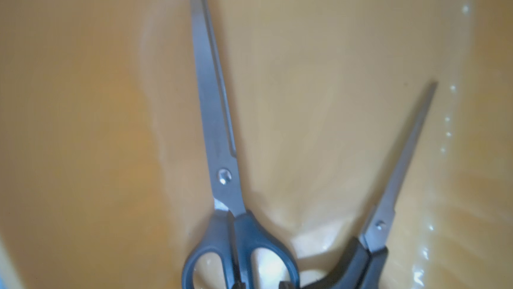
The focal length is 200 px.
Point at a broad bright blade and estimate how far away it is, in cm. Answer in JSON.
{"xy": [216, 117], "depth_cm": 9.6}
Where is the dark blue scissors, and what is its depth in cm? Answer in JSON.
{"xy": [235, 235], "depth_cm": 11.4}
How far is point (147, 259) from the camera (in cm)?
10.6
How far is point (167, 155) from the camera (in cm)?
10.6
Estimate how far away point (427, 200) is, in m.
0.11
